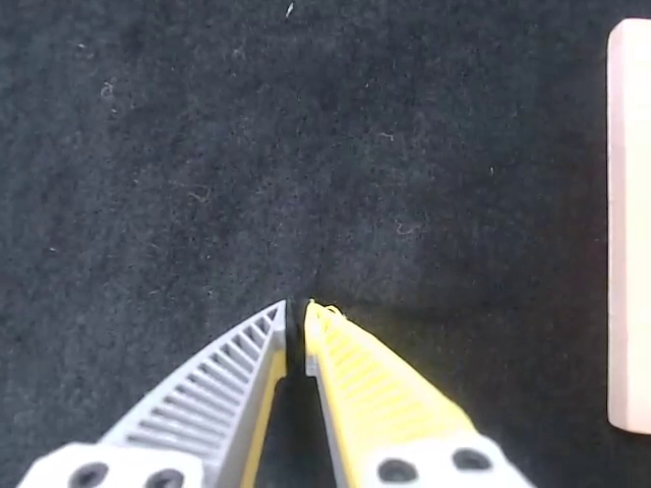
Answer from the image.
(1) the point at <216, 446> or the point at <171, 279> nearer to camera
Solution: point at <216, 446>
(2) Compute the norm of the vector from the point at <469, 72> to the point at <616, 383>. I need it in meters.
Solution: 0.100
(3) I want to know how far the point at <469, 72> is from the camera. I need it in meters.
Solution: 0.144
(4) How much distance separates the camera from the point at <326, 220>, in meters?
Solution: 0.139
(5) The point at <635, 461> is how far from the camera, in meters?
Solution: 0.130
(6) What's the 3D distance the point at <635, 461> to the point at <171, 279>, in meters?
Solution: 0.143
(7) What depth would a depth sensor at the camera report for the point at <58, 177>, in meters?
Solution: 0.142
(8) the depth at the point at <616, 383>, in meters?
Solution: 0.131
